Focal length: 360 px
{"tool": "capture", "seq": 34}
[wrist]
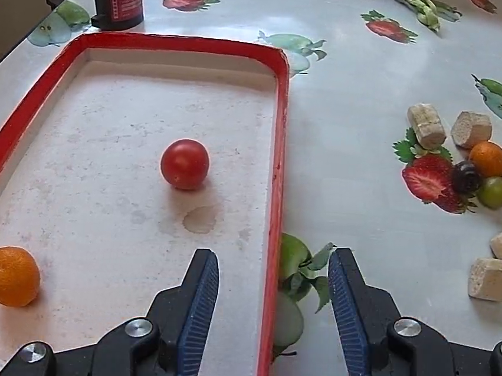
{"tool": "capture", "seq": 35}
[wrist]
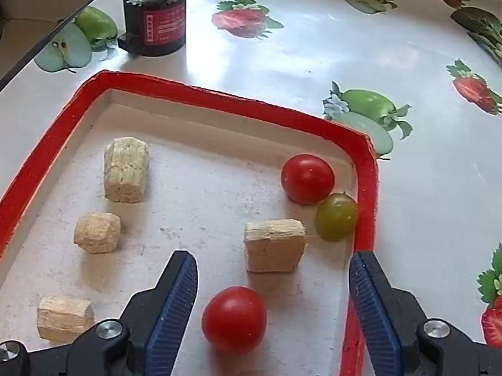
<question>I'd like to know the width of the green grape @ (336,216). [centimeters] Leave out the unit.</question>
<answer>2.6</answer>
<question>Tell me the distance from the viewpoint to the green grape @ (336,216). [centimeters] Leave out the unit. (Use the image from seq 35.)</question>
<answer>21.0</answer>
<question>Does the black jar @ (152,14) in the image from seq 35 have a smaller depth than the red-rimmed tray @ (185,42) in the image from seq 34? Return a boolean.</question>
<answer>True</answer>
